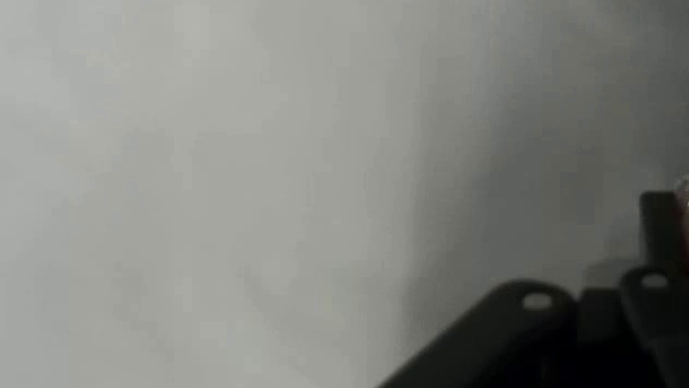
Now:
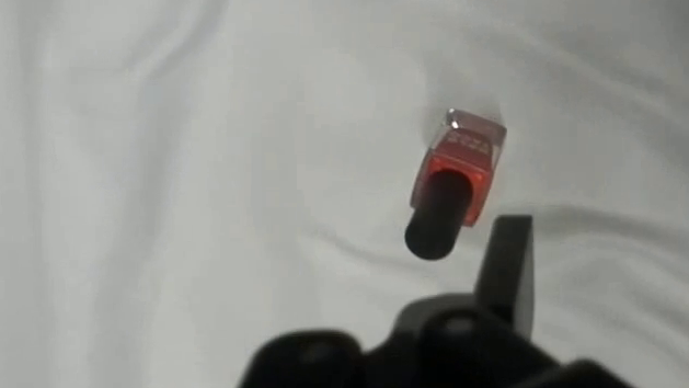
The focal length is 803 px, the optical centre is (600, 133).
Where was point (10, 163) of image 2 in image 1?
out of view
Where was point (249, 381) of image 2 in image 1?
on the gripper
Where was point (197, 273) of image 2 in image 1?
out of view
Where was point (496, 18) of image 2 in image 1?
out of view
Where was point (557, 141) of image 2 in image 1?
out of view
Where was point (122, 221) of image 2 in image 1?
out of view
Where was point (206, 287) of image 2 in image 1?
out of view
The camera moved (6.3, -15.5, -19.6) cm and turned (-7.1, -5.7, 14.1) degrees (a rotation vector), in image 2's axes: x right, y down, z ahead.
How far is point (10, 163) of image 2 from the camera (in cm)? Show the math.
Match in image 1: out of view, so can't triangulate
Estimated depth: about 35.0 cm
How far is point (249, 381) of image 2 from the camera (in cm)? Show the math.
Match in image 1: it moves with the camera, so can't triangulate
Estimated depth: about 10.2 cm
